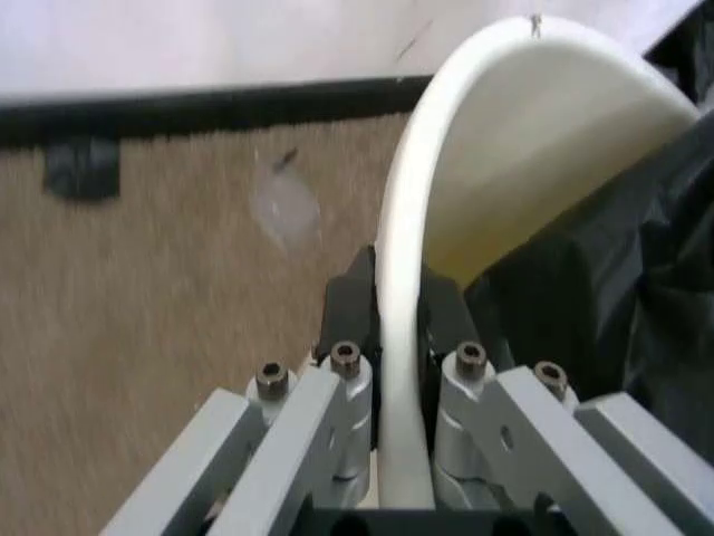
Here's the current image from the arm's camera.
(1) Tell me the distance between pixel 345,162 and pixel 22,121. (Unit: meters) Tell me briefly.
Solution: distance from pixel 345,162 to pixel 22,121 is roughly 0.314 meters
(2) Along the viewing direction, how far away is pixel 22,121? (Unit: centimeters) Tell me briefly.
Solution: Pixel 22,121 appears at a camera distance of 31.8 centimeters.
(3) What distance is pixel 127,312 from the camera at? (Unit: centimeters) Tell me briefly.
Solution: In camera coordinates, pixel 127,312 has a depth of 33.3 centimeters.
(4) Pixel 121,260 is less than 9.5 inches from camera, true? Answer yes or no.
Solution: No
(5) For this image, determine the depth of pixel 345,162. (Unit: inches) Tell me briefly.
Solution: The depth of pixel 345,162 is 17.8 inches.
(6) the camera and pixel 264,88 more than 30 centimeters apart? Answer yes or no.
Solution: Yes
